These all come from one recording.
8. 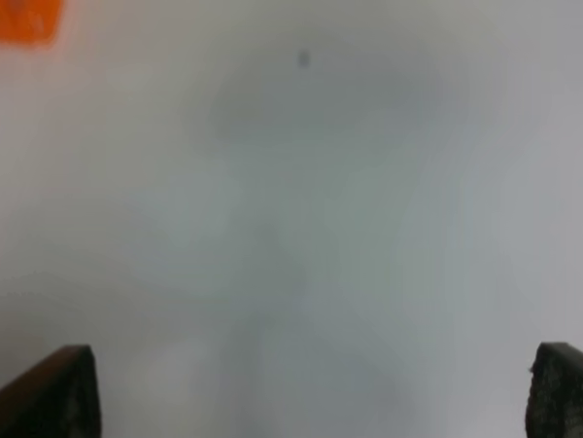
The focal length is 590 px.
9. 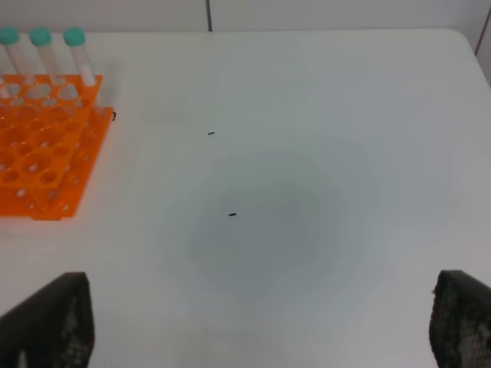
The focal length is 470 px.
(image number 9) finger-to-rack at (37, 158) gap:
407 mm
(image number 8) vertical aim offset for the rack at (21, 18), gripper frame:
Up 54 mm
